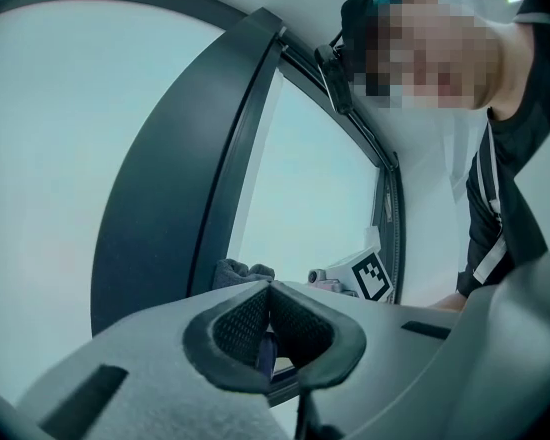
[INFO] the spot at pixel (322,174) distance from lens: 49 cm
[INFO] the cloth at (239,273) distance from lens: 15 cm
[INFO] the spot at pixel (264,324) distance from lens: 10 cm
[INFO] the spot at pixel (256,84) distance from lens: 19 cm
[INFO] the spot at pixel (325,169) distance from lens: 50 cm
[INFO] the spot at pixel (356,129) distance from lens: 52 cm
